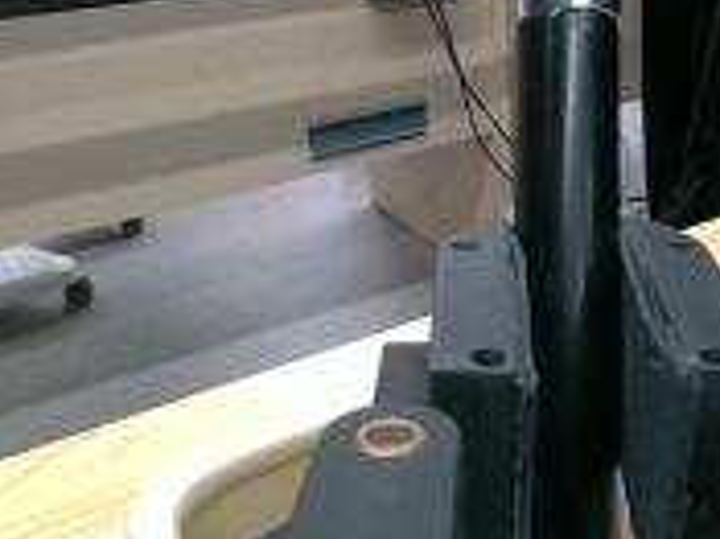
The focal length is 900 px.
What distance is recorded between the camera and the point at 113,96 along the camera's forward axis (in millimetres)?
1264

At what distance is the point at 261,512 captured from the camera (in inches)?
5.97

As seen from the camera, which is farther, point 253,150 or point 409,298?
point 409,298

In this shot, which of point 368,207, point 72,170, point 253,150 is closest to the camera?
point 72,170

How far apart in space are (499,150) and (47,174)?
72.3 cm

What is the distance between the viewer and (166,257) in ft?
6.54

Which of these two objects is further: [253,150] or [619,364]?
[253,150]

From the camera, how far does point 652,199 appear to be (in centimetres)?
140.7

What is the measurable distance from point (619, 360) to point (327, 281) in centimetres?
171.8

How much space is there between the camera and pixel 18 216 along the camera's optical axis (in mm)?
1285

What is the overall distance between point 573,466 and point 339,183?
7.266 ft

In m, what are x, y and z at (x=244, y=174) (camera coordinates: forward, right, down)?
(1.397, -0.171, -0.146)

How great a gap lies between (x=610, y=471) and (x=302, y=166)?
1.35m

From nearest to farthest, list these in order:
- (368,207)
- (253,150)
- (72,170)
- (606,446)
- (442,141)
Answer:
(606,446) < (72,170) < (253,150) < (442,141) < (368,207)

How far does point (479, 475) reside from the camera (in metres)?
0.08

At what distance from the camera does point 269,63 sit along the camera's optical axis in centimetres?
132.8

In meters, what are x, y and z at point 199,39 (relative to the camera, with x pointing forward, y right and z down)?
(1.271, -0.219, -0.321)

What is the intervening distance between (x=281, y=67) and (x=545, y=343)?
128.4cm

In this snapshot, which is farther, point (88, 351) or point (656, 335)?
point (88, 351)

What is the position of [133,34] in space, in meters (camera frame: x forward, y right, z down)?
(1.236, -0.299, -0.316)

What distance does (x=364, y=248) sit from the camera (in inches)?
76.36

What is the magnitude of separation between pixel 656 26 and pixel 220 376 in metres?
0.90

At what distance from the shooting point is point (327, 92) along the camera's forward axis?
1.38 meters
